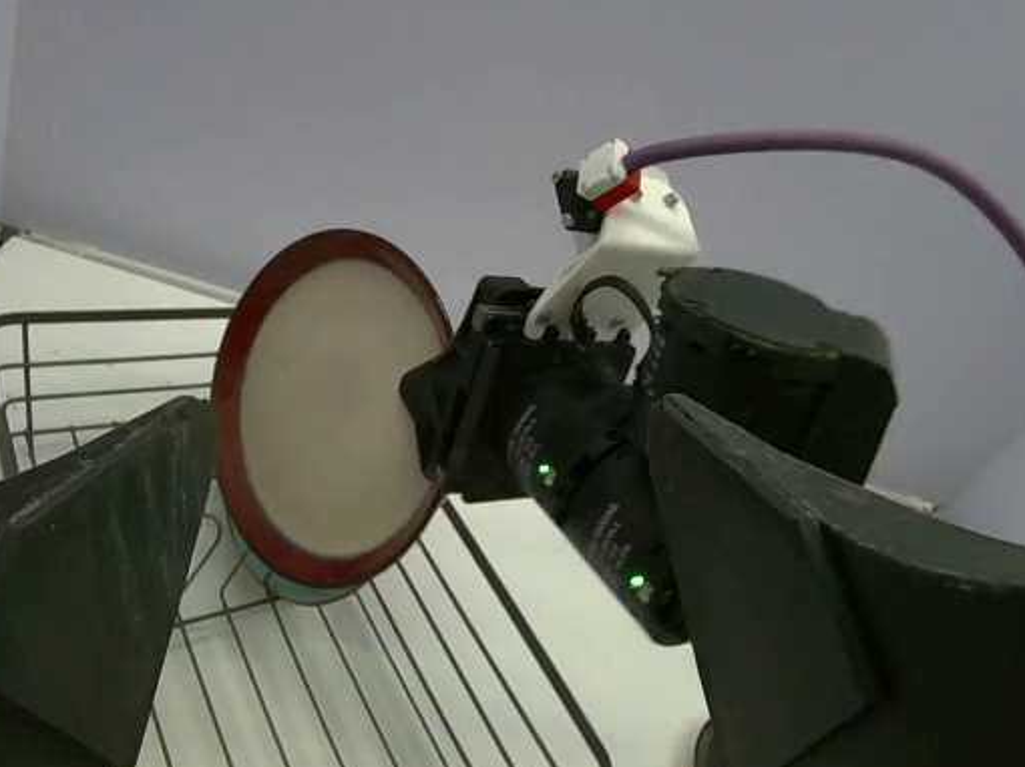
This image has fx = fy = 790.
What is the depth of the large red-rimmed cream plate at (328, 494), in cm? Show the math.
Physical span ≈ 22.6 cm
Opposite edges: (316, 604), (339, 229)
Span in pixels = √((339 − 316)² + (604 − 229)²) = 376 px
Distance from the camera = focal length × physical span ÷ span in pixels = 790 × 22.6 ÷ 376 = 47.5 cm
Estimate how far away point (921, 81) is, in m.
0.702
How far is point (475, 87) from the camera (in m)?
0.697
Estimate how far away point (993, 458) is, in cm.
98.7
